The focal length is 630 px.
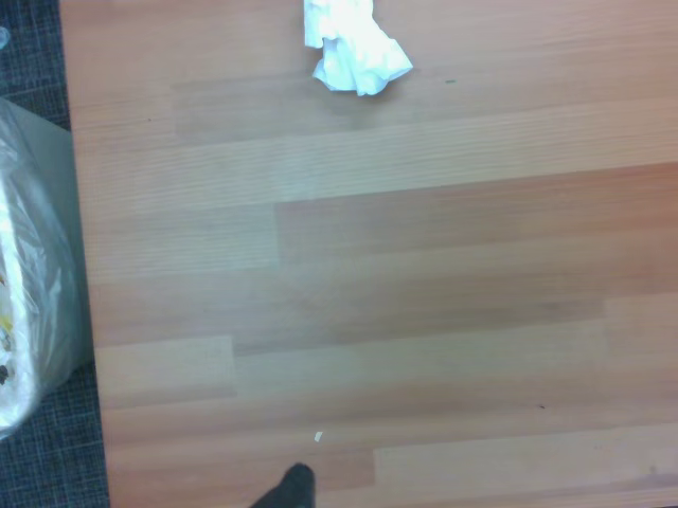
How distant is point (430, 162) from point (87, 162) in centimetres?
22.7

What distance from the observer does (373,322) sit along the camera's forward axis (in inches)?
16.63

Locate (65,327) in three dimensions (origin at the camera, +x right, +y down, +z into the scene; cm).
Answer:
(-25.2, 6.2, 57.0)

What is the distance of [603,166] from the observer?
16.74 inches

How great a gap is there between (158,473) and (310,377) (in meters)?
0.118

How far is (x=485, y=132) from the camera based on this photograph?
42.5 cm

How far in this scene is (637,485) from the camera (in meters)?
0.423

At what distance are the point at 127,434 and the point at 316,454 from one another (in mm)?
125

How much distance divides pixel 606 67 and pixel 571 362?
0.649 feet

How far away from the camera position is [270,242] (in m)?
0.423

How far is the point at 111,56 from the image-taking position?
0.423 metres

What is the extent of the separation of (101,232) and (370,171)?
18.2 centimetres

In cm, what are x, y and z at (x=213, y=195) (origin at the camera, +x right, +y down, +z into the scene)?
(-8.9, -4.2, 42.3)

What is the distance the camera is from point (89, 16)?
0.423 m

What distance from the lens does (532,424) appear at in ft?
1.387

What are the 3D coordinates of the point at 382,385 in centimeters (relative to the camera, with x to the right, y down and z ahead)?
(2.3, 8.5, 42.2)

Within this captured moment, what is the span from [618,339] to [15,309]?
1.458 feet

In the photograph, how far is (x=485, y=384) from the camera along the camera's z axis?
16.64 inches
